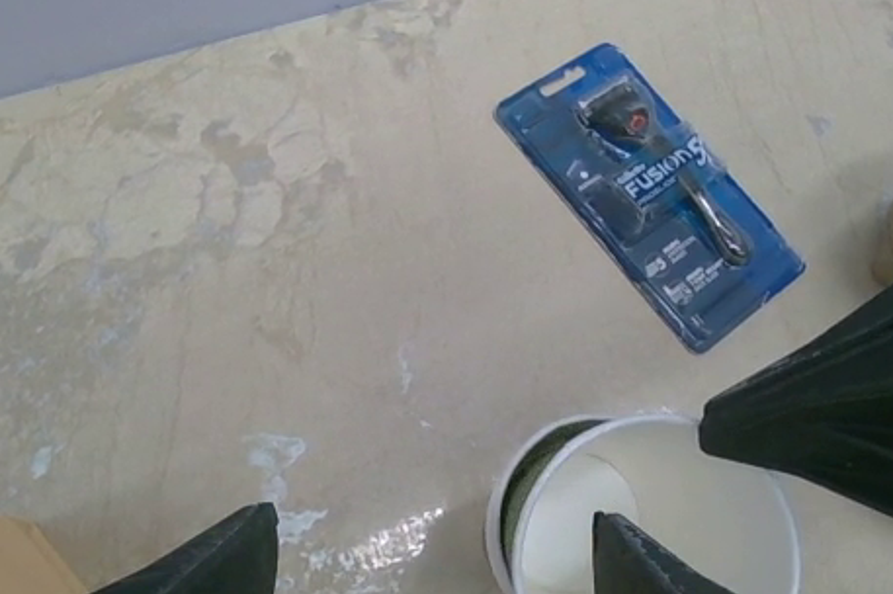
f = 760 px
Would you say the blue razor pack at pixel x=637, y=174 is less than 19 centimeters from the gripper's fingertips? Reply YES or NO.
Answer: NO
